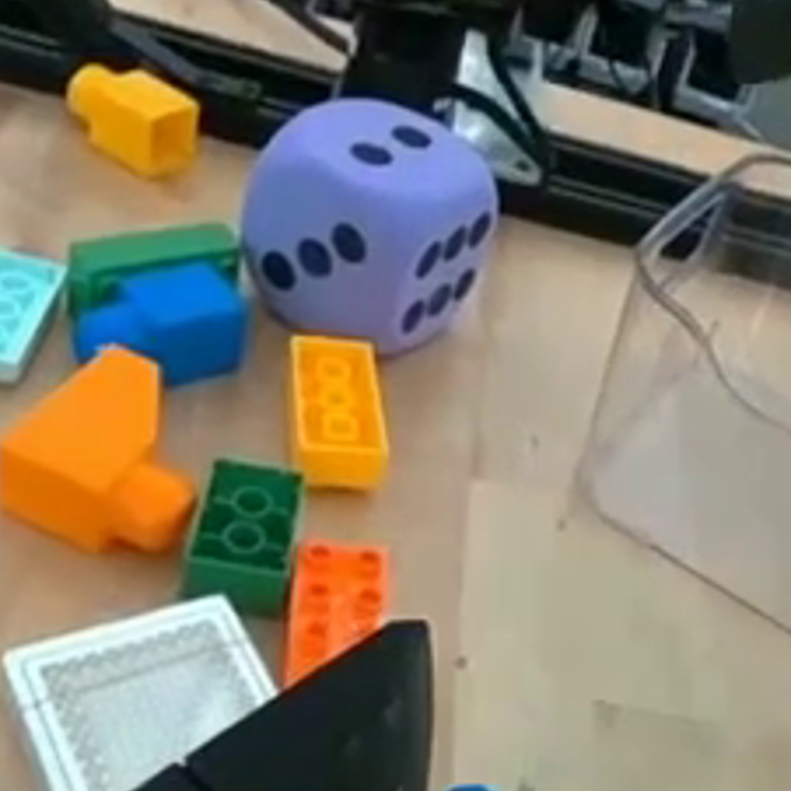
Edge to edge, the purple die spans 9.9 centimeters.
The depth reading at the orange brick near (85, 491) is 34.9 centimeters.
